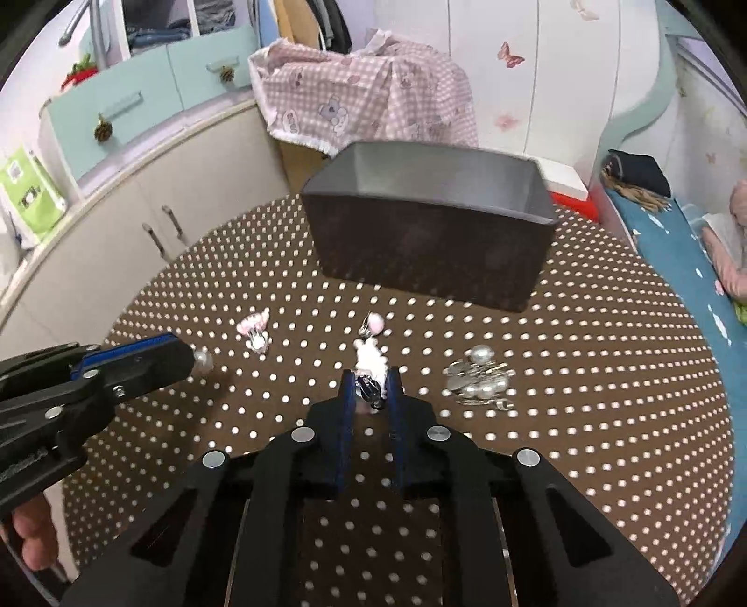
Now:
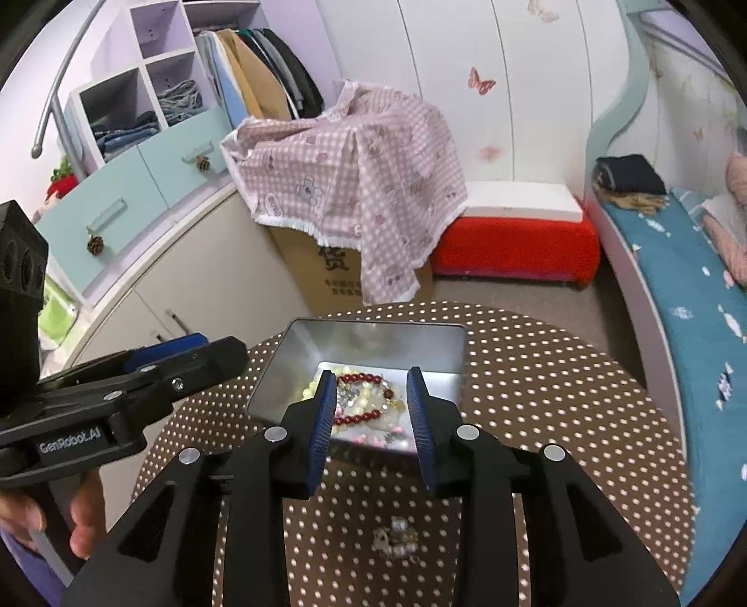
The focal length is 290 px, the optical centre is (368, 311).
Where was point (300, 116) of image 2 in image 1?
[329, 51]
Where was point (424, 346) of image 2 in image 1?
[488, 183]
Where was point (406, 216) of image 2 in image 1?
hidden
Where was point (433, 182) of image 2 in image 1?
[450, 132]
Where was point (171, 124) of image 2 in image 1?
[202, 33]
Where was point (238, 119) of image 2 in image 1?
[270, 40]
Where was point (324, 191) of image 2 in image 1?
[349, 111]
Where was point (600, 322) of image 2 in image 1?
hidden
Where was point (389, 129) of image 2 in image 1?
[421, 70]
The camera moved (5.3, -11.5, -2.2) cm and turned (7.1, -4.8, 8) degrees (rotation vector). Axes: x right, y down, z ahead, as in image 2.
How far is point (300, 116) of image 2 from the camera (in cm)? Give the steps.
Match in image 1: (329, 51)
Lens distortion: too large to triangulate
Depth by eye: about 101.0 cm
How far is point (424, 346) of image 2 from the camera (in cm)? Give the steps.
Match in image 1: (488, 183)
Lens distortion: too large to triangulate
Depth by eye: about 22.0 cm
